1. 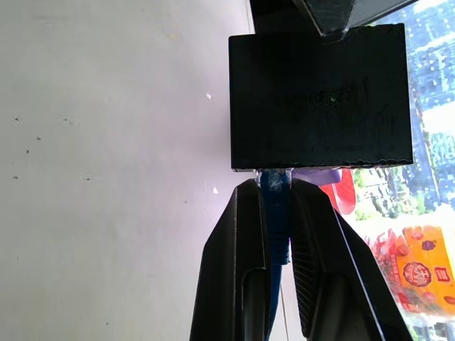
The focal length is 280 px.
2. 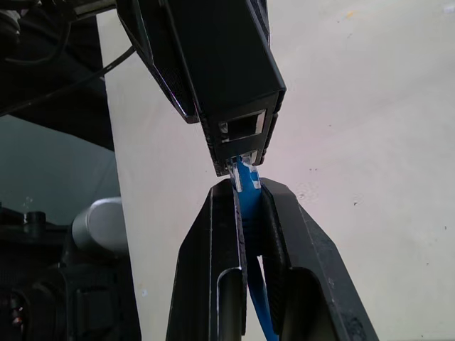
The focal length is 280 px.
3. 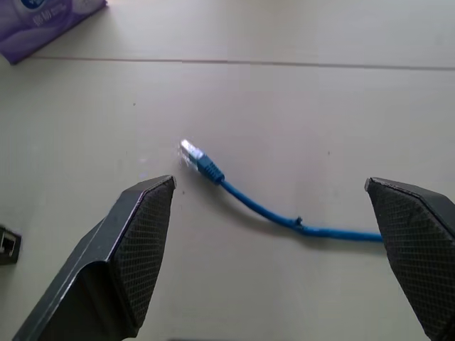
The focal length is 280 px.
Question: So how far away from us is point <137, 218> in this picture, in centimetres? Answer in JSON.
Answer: {"result_cm": 6.9}

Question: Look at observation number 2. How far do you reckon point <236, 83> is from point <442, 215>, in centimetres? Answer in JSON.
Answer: {"result_cm": 15.7}

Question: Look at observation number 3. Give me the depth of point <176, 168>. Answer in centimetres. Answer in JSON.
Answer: {"result_cm": 19.9}

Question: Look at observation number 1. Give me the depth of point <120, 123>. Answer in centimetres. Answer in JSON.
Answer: {"result_cm": 19.9}

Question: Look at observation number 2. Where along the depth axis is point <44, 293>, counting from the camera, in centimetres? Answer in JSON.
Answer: {"result_cm": 30.2}

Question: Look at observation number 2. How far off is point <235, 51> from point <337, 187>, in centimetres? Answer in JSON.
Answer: {"result_cm": 14.1}

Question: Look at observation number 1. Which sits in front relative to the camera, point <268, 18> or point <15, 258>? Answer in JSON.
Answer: {"result": "point <268, 18>"}

